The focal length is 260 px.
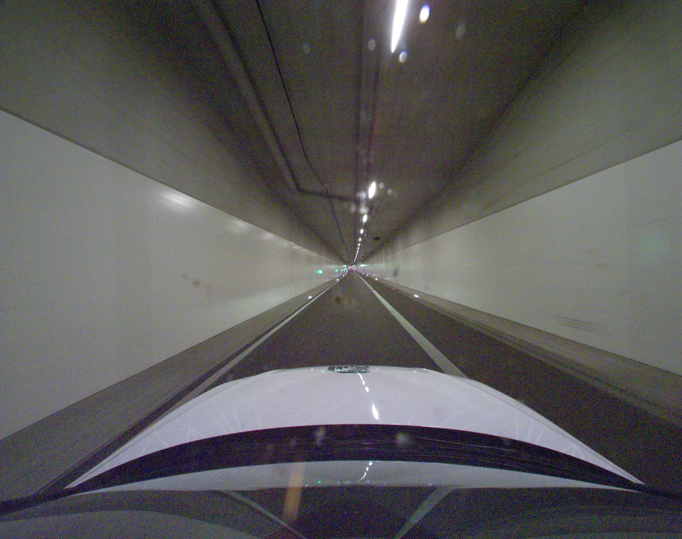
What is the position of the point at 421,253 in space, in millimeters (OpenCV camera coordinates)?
(4888, -954, 15561)

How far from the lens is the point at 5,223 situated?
2.47m

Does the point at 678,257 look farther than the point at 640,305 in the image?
No

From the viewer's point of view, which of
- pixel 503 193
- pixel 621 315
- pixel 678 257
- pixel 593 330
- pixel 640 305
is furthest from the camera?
pixel 503 193

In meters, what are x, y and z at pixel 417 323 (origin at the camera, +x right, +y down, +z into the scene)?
(2.14, 1.48, 7.14)

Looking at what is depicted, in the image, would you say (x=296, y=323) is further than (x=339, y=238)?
No

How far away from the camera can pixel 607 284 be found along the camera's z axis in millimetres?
4233

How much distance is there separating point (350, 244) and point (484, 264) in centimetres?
2764

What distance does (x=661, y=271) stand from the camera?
3.47m

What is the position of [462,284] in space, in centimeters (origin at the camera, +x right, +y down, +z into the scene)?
(470, 56, 984)

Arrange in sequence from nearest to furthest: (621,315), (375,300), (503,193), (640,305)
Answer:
(640,305), (621,315), (503,193), (375,300)

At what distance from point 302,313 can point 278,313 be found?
80cm

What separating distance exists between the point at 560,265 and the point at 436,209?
7.90 metres

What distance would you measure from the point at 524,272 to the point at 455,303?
446cm

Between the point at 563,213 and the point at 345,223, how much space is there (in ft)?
49.5

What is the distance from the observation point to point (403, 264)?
2113cm

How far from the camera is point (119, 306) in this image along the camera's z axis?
3623mm

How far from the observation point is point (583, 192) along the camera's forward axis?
4586 millimetres

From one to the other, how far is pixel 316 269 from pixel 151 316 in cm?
1926

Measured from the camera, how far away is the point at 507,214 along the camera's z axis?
22.5 feet

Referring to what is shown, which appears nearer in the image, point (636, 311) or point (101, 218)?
point (101, 218)

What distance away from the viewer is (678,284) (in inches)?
129

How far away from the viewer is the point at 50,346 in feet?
9.19
